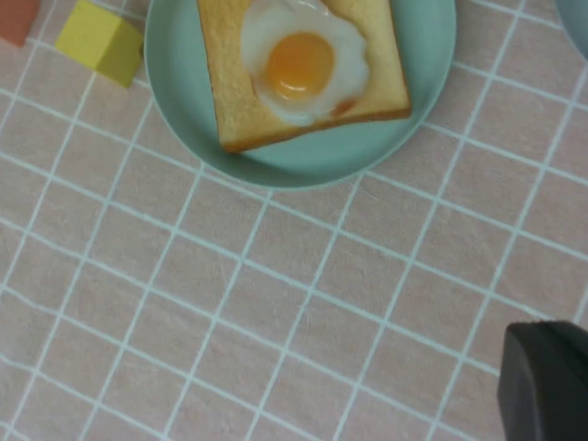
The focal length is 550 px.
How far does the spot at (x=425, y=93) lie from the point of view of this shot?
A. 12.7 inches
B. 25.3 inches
A
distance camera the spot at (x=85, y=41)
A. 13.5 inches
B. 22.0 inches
A
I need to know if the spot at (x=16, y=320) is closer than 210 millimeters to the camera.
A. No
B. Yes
A
